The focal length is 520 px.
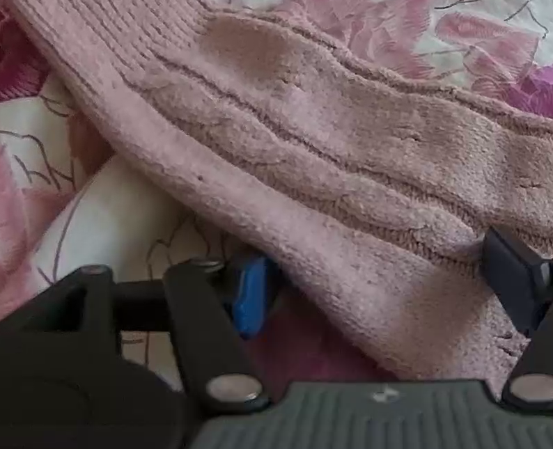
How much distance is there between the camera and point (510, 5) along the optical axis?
214 millimetres

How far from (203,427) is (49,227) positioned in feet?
0.362

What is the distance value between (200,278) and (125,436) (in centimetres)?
4.6

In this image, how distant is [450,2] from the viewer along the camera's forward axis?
0.212 metres

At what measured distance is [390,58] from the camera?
199mm

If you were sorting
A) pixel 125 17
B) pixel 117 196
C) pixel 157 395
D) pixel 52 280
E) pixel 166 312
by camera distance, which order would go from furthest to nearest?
1. pixel 125 17
2. pixel 117 196
3. pixel 52 280
4. pixel 166 312
5. pixel 157 395

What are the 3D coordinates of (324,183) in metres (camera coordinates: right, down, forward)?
(0.016, -0.013, 0.168)

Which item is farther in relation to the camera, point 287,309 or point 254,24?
point 254,24

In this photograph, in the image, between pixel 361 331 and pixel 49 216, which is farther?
pixel 49 216

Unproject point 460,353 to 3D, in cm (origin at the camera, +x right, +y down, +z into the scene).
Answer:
(5.0, 3.8, 13.7)

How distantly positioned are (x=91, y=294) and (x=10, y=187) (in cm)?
8.6

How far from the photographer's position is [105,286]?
0.097 metres

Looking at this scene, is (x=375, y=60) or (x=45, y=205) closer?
(x=45, y=205)

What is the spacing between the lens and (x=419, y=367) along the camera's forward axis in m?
0.136

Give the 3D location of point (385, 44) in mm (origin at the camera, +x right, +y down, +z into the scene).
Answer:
(44, -74, 202)

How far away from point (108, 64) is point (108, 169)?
0.043 m

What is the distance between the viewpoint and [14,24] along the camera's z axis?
19.2 cm

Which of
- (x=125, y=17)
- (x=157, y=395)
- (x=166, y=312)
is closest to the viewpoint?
(x=157, y=395)

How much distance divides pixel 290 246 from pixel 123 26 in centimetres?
11.1

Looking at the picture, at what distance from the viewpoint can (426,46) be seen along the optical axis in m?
0.202

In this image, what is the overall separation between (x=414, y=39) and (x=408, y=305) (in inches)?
4.69

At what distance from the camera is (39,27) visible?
167mm

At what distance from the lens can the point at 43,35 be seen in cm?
16.7
